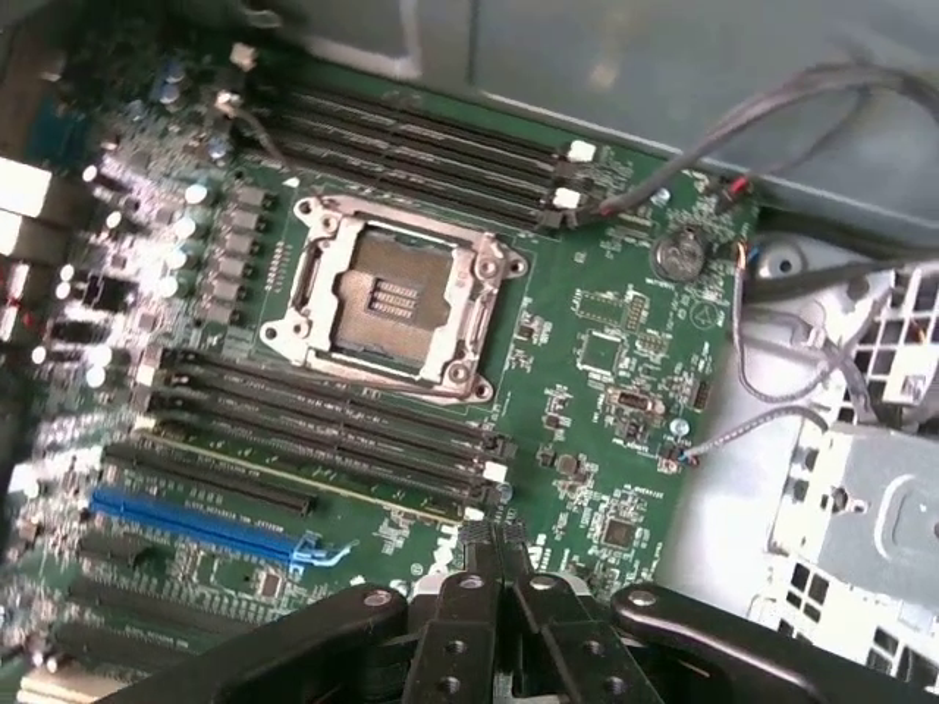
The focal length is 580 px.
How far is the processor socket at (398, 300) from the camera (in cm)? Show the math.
True size ≈ 8.3 cm
Opposite edges: (295, 274), (488, 324)
Apparent size = sqrt((488 - 295)^2 + (324 - 274)^2) = 199 px
Distance = focal length * true size / apparent size = 580 * 8.3 / 199 = 24.2 cm
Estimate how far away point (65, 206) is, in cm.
23.3
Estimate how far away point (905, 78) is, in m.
0.157
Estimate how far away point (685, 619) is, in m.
0.094
